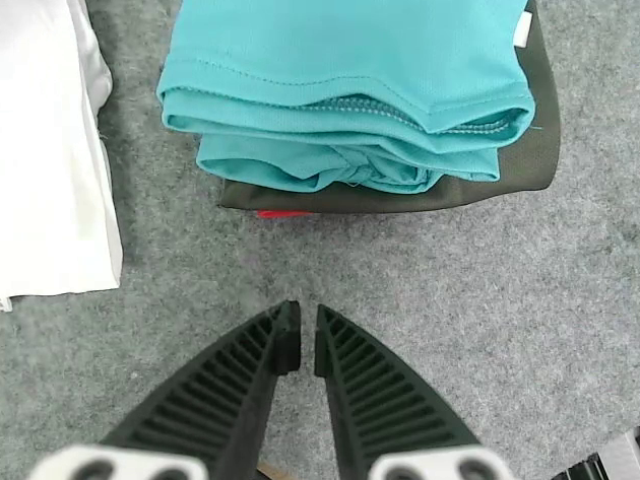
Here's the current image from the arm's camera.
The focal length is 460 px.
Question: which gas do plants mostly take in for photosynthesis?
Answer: Carbon dioxide

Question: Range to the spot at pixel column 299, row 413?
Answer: 22.3 cm

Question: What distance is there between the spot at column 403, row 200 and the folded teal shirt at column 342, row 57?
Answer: 6.8 cm

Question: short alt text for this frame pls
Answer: Robot gripper near folded clothes on grey surface

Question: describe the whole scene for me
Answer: A black ribbed gripper reaches in from the bottom over a speckled grey surface. Ahead of it is a stack of folded fabric with teal on top, a dark olive-grey layer beneath and a bit of red peeking out. A white cloth lies on the left, and part of some black and silver hardware shows at the bottom right corner.

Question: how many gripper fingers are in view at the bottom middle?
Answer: There are two gripper fingers.

